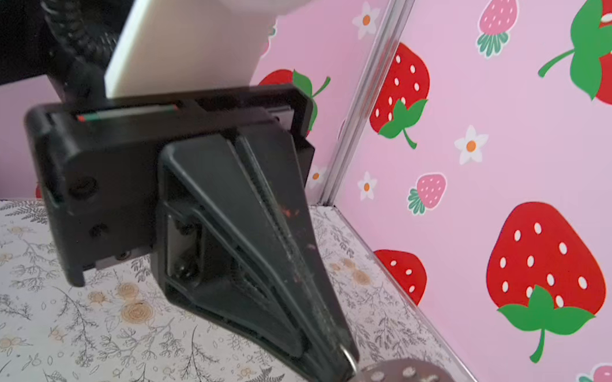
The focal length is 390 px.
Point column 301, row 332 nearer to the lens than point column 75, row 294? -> yes
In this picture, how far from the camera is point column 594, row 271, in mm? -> 512 millimeters
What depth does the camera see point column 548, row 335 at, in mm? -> 550 millimeters
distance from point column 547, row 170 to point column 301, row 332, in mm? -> 594 millimeters
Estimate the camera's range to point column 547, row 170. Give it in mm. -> 576 millimeters
